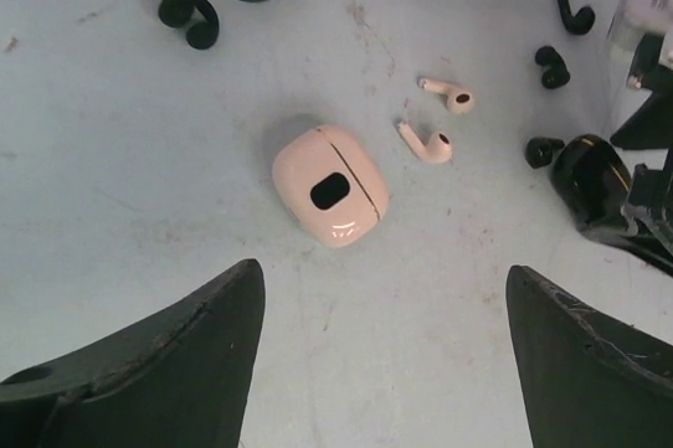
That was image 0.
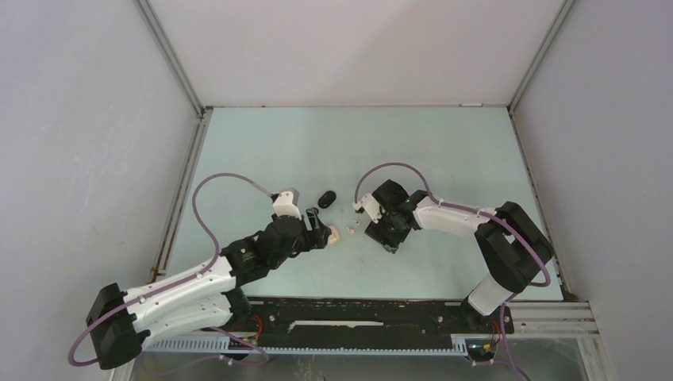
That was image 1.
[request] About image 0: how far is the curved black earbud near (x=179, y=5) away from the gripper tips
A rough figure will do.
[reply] 16 centimeters.
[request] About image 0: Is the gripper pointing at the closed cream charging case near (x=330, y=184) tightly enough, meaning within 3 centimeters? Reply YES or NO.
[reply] NO.
